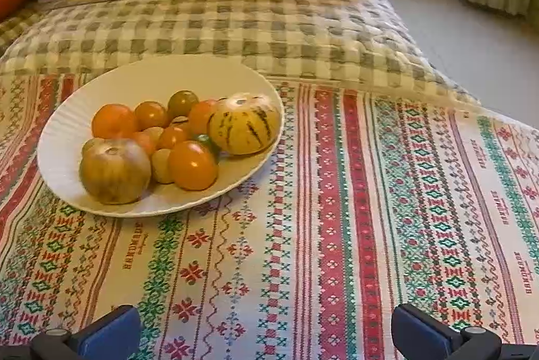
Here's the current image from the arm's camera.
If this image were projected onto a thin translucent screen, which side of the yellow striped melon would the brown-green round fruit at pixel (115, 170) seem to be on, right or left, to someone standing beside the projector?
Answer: left
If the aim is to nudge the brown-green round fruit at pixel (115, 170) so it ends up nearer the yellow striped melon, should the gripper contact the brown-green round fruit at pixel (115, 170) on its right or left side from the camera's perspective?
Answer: left
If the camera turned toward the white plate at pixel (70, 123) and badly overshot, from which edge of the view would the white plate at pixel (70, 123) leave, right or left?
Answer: right
